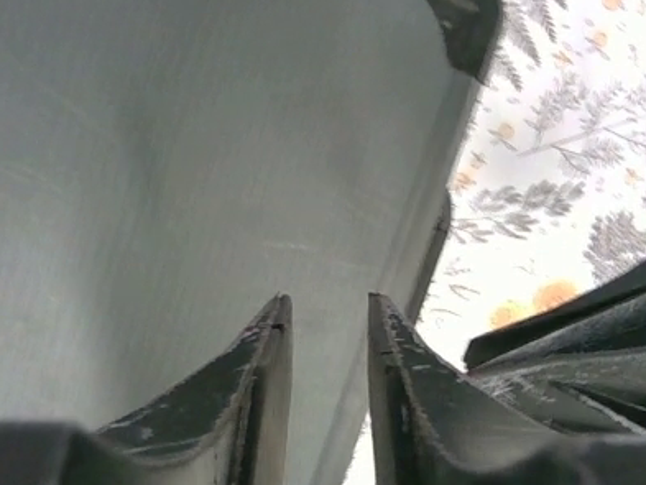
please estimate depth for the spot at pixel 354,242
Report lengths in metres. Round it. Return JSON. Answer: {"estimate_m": 0.27}
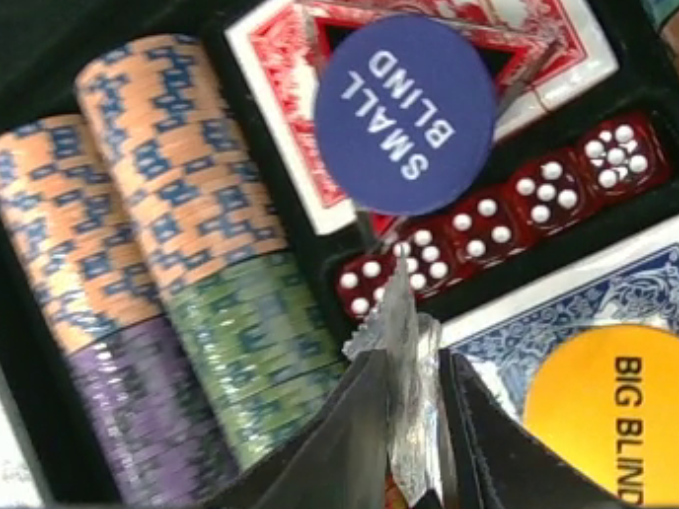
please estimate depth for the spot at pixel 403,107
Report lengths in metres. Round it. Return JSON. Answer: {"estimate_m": 0.19}
